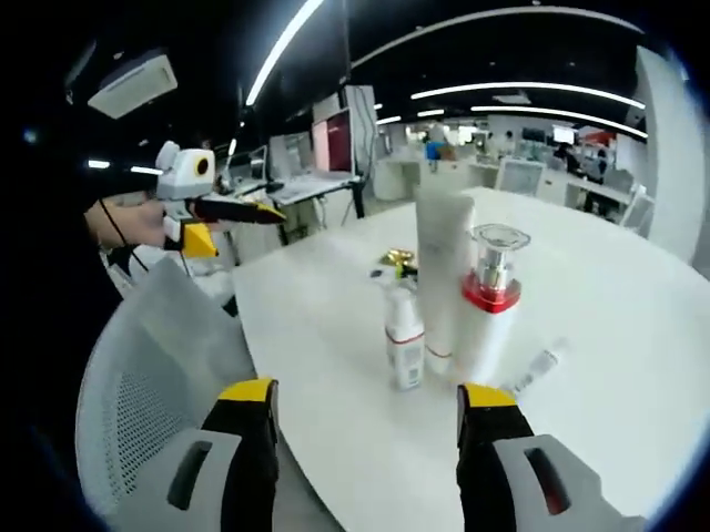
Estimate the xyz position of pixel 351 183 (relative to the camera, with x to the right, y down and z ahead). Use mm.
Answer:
(-58, -296, 712)

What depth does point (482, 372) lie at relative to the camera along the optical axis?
17.5 centimetres

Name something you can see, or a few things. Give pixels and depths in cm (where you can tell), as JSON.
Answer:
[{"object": "tall white tube", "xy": [443, 266], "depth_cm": 17.5}, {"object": "white mesh chair", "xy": [144, 388]}, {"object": "red collar", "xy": [493, 296], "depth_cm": 14.0}, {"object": "small white bottle", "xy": [404, 338], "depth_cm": 17.8}, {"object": "thin tube", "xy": [539, 366], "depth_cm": 18.2}]

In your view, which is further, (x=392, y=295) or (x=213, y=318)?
(x=213, y=318)

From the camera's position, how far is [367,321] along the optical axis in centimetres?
32.8

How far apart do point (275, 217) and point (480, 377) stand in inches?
12.70

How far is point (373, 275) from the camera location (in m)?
0.433

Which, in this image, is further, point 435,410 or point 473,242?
point 435,410

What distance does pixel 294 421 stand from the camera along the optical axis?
0.201 metres

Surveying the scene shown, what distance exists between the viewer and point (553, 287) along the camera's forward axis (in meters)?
0.322

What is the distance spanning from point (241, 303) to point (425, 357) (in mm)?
362

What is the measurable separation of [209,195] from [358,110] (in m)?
4.662

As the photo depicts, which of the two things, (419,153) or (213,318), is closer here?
(213,318)

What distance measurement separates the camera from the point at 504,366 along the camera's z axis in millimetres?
223

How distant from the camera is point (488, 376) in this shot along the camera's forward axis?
0.184 m

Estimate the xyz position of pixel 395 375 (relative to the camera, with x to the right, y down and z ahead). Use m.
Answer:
(0.025, 0.095, 0.209)

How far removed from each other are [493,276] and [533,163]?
6.071 ft

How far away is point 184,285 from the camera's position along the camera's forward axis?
0.274 meters
